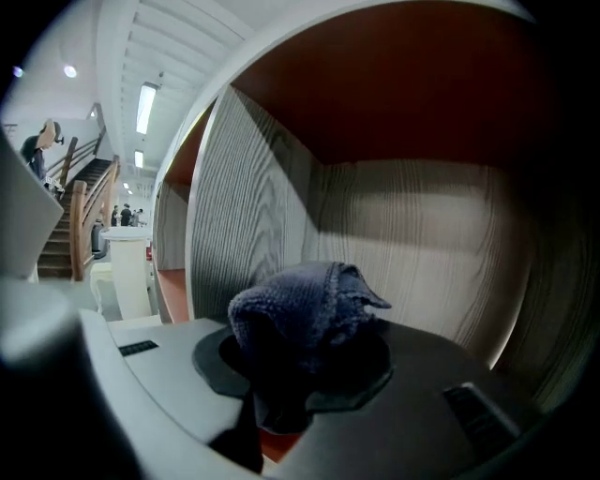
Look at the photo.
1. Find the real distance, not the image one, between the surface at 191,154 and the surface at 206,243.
16.2 centimeters
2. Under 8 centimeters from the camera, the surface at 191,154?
no
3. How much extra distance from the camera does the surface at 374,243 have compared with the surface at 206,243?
7.2 centimeters
